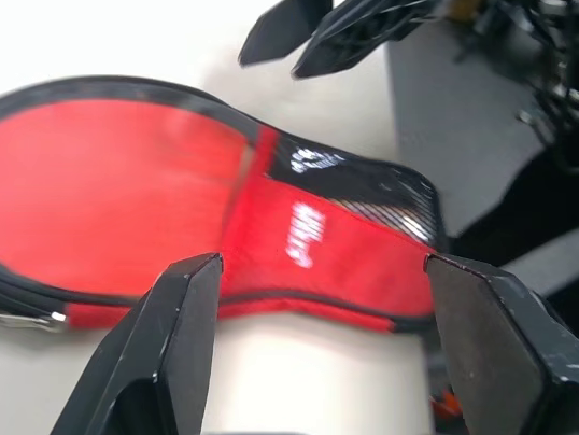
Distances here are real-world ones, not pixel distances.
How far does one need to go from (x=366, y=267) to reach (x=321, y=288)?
26mm

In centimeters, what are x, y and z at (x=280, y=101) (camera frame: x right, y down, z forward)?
(-0.7, -8.8, 32.8)

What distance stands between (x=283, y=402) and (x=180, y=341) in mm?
125

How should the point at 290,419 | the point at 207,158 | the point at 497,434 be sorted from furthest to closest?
the point at 207,158
the point at 290,419
the point at 497,434

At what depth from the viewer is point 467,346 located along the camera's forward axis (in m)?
0.081

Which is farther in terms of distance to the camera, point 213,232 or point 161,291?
point 213,232

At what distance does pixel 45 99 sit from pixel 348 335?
0.216 metres

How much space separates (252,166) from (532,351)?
0.189 metres

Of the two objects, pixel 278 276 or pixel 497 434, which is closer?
pixel 497 434

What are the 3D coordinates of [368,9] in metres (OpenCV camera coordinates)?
(0.034, -0.090, 0.185)

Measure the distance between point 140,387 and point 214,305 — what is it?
0.039 m

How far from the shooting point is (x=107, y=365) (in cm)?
6.3

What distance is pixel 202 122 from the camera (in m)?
0.261

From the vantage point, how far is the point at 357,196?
22.6 centimetres

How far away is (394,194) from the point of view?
0.234 metres

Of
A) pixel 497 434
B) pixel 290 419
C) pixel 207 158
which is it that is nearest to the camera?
pixel 497 434

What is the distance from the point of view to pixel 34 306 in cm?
17.1

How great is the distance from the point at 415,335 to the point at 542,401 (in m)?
0.157

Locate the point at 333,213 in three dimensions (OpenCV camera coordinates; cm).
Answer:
(2.2, -0.2, 21.3)

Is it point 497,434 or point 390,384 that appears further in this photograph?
point 390,384

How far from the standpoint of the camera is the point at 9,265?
178mm

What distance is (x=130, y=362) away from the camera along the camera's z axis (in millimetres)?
62

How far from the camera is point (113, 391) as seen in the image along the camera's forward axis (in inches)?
2.31
